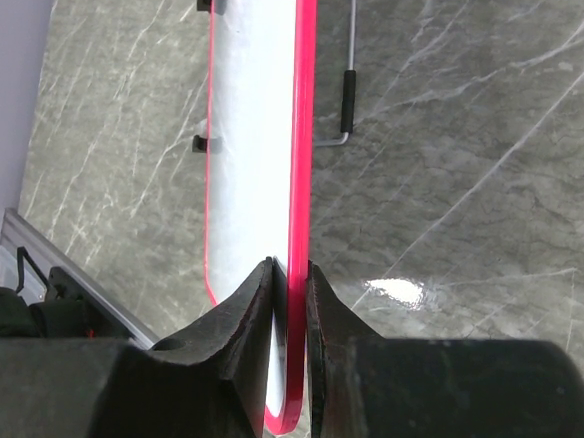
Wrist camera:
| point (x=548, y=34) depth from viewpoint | 25.7 cm. |
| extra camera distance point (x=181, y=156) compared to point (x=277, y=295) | 31.4 cm. |
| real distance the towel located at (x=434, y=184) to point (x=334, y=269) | Can't see any towel. |
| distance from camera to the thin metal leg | 33.5 cm. |
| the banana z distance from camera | Not in view. |
